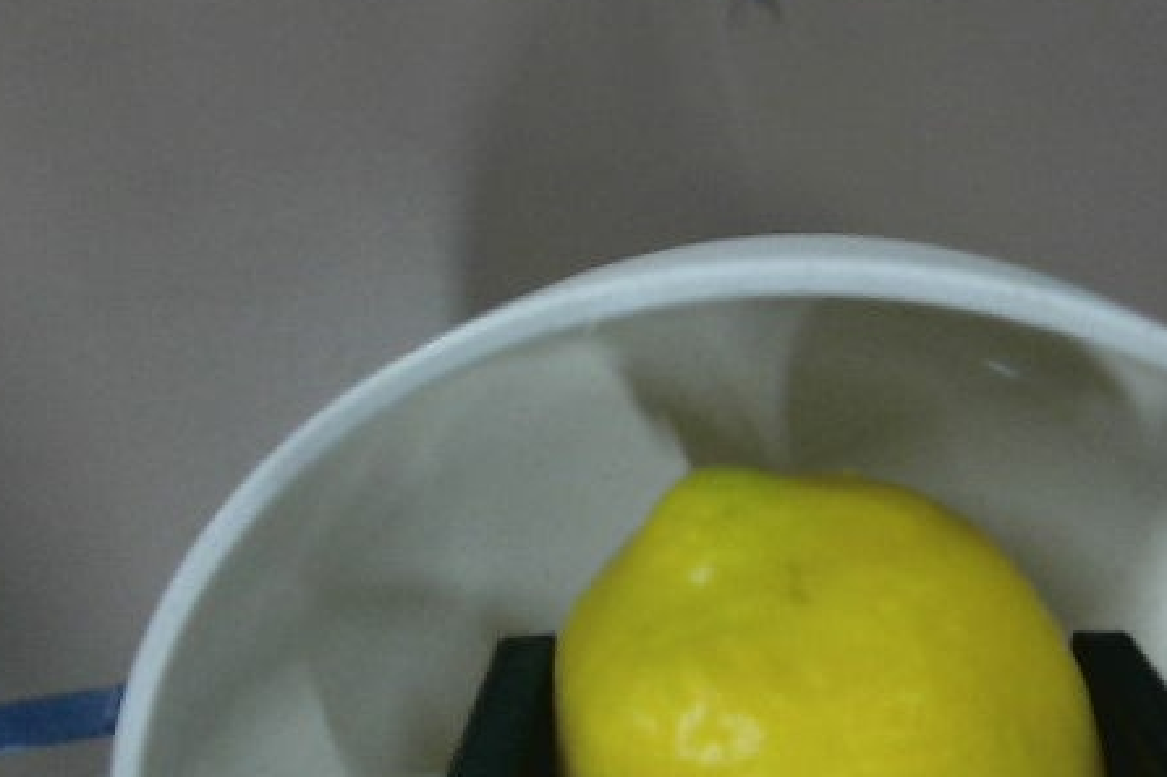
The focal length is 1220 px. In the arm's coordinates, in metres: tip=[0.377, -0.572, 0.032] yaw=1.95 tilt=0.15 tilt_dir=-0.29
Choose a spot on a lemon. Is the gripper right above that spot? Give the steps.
Lemon: at (822, 673)
Going straight down, the gripper lands at: (811, 691)
Gap right in the image ≈ 0.002 m
Gap up in the image ≈ 0.018 m
Image right, in the arm's axes = (cos(yaw), sin(yaw)) = (cos(1.95), sin(1.95)) = (-0.370, 0.929)
Image up, in the arm's axes = (-sin(yaw), cos(yaw)) = (-0.929, -0.370)
Move = gap right × image right + gap up × image up = 0.002 × (-0.370, 0.929) + 0.018 × (-0.929, -0.370) = (-0.017, -0.005) m
Goal = tip + move = (0.377, -0.572) + (-0.017, -0.005) = (0.360, -0.577) m
Distance to move = √((-0.017)² + (-0.005)²) = 0.018 m
Lined up (within 0.02 m)? 0.018 < 0.02, so yes
